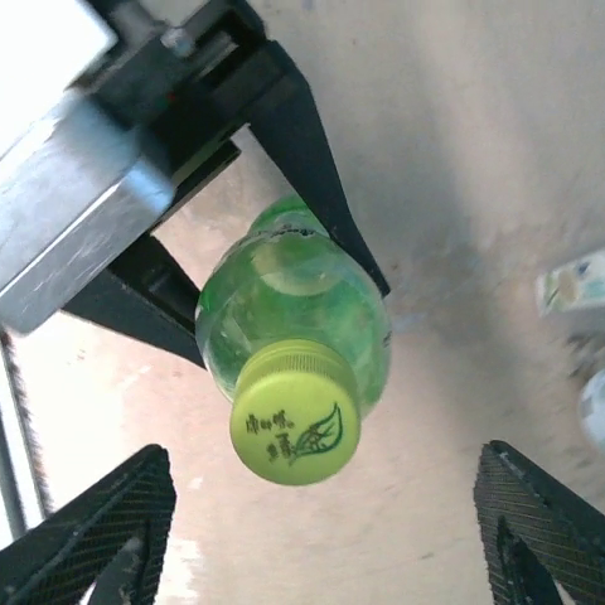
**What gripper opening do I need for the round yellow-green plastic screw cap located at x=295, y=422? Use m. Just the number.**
0.03

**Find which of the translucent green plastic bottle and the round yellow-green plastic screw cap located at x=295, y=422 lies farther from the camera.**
translucent green plastic bottle

